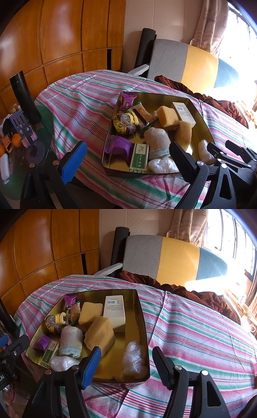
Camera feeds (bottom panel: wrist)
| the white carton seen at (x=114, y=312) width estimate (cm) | 5.1 |
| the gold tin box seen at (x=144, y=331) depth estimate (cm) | 19.6 |
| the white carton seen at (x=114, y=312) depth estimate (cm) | 23.2 |
